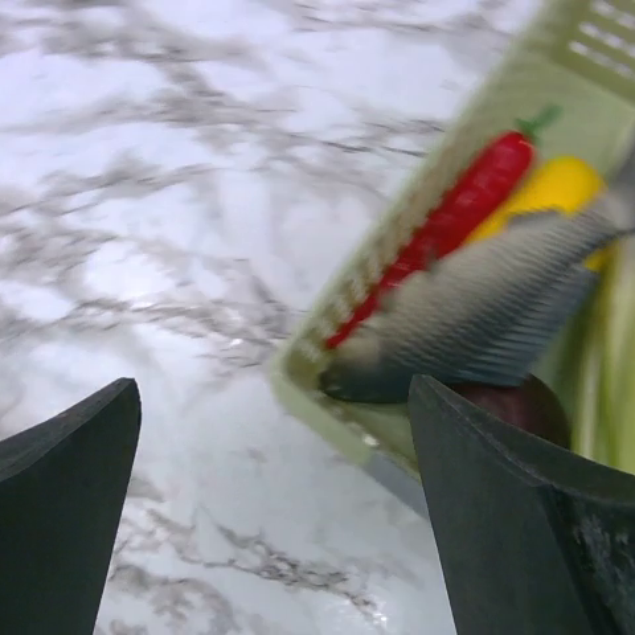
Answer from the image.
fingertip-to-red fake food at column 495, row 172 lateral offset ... Right 11.9 cm
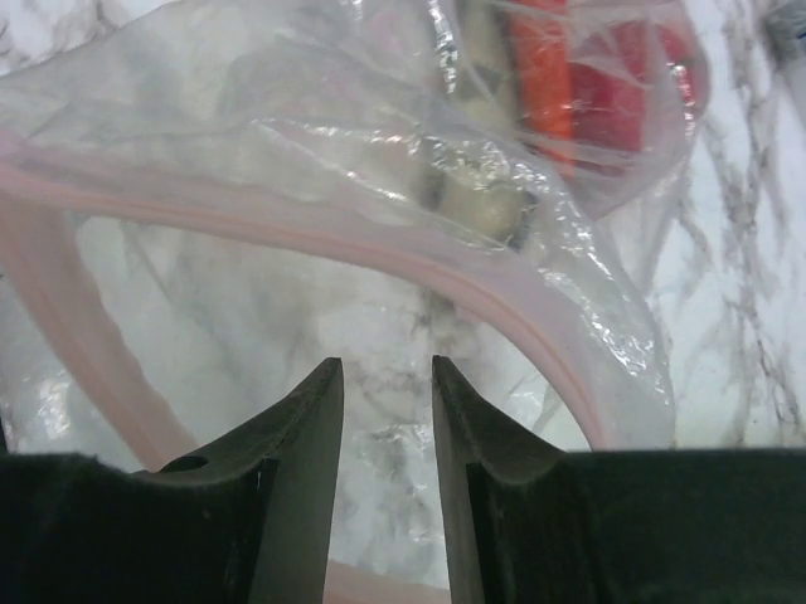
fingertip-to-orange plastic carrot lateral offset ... Right 8.2 cm
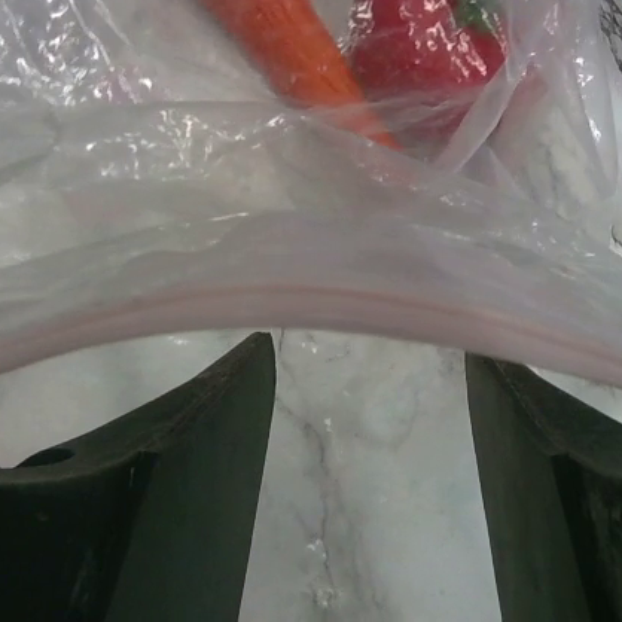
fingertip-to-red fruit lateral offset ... Right 2.2 cm
